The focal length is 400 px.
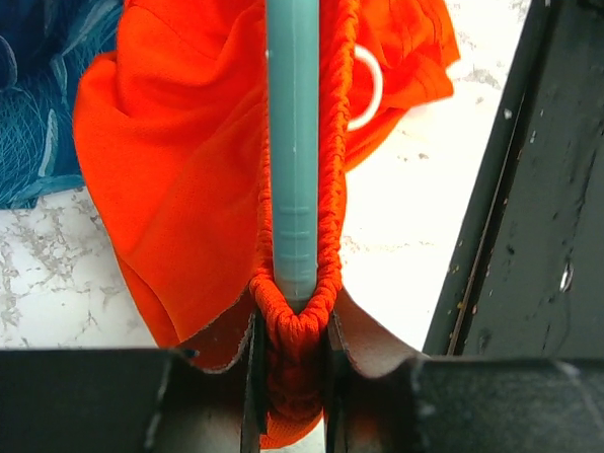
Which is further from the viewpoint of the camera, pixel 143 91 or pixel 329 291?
pixel 143 91

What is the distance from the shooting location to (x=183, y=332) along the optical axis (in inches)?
8.72

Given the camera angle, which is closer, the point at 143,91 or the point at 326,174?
the point at 326,174

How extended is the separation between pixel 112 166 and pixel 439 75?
0.749 ft

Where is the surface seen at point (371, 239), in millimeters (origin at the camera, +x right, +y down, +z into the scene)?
(53, 10, 305)

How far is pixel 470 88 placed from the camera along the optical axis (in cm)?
32.7

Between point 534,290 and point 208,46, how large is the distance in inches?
11.65

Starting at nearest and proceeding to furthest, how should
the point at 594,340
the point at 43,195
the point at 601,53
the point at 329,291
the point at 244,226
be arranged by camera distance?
1. the point at 329,291
2. the point at 244,226
3. the point at 43,195
4. the point at 594,340
5. the point at 601,53

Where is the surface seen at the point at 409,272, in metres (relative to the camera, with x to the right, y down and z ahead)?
(0.083, 0.035, 0.305)

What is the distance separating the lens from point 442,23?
322mm

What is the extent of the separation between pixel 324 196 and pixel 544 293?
0.274 metres

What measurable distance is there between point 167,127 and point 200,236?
0.067 meters

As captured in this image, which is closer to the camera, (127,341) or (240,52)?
(240,52)

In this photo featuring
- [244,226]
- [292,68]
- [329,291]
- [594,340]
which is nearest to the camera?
[292,68]

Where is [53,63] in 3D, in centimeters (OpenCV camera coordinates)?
(-17.4, -11.4, 27.5)

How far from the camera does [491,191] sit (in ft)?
1.056

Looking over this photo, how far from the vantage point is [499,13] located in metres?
0.337

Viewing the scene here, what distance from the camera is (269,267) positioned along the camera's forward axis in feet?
0.366

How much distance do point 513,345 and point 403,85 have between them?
21.4 cm

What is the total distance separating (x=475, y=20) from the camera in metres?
0.334

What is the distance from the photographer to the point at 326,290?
10.6cm

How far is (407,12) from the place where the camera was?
30.1cm

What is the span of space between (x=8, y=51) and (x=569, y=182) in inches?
15.62
